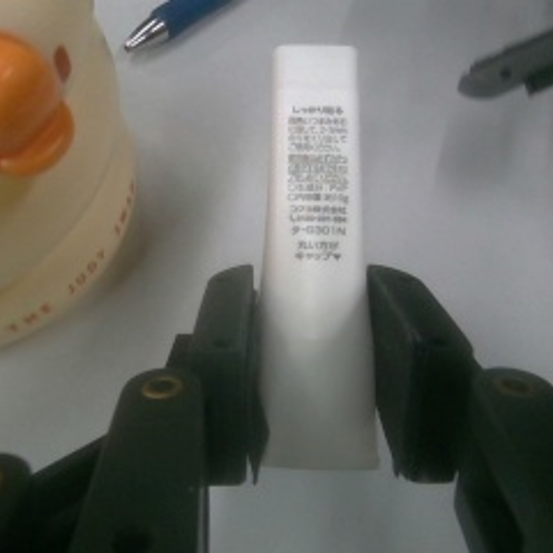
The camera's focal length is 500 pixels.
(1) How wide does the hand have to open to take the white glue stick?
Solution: Around 1.9 cm.
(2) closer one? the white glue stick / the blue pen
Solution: The white glue stick.
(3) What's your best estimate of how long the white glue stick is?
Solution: Around 8.6 cm.
